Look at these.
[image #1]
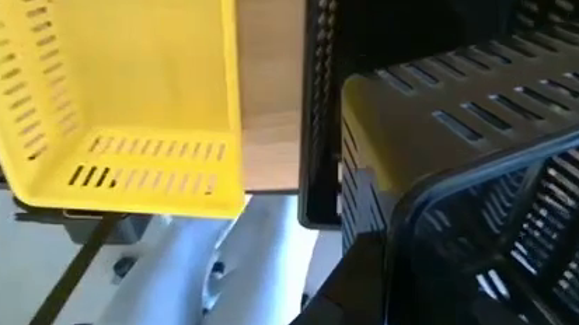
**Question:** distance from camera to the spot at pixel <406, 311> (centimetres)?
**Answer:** about 8.3 cm

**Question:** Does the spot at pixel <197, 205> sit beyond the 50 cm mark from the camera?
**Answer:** no

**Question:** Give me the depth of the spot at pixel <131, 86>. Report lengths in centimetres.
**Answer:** about 27.2 cm

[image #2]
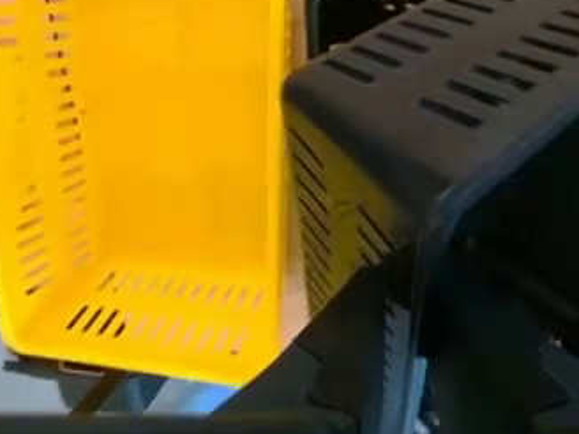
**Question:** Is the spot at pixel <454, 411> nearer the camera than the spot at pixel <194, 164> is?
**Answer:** yes

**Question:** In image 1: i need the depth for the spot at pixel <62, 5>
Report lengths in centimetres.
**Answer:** about 25.1 cm

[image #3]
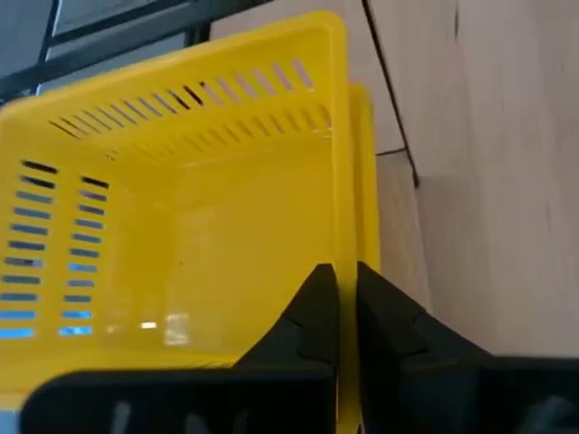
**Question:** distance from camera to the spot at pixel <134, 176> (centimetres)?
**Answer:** about 22.7 cm

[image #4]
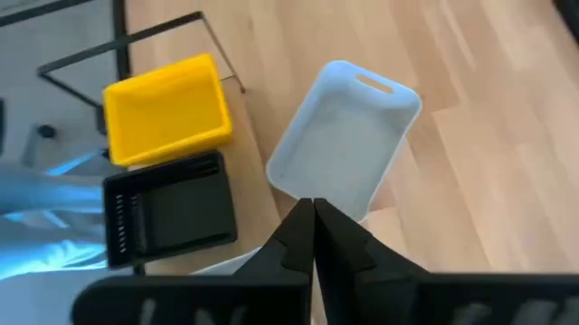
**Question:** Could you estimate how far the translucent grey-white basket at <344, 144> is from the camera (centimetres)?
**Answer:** about 44.6 cm

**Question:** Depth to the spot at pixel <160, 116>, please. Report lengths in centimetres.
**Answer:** about 43.5 cm

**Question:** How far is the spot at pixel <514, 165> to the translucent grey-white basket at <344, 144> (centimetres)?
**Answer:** about 23.4 cm

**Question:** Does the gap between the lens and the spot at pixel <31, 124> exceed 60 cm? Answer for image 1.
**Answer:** no

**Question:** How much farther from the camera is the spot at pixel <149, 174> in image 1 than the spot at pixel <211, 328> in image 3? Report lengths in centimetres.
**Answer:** 6.5 cm

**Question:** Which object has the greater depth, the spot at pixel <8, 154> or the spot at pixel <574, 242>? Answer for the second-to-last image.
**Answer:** the spot at pixel <574, 242>

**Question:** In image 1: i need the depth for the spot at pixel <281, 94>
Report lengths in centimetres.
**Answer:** about 27.1 cm

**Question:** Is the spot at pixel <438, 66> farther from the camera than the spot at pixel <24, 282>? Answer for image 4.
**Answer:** no

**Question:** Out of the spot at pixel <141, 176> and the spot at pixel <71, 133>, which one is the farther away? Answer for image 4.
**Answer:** the spot at pixel <71, 133>

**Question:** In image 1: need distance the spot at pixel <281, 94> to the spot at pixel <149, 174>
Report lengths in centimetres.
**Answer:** about 8.5 cm

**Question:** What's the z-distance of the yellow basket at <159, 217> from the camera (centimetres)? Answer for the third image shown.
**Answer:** about 21.7 cm

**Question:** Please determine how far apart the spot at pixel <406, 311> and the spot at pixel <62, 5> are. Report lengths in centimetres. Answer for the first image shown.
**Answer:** about 24.4 cm

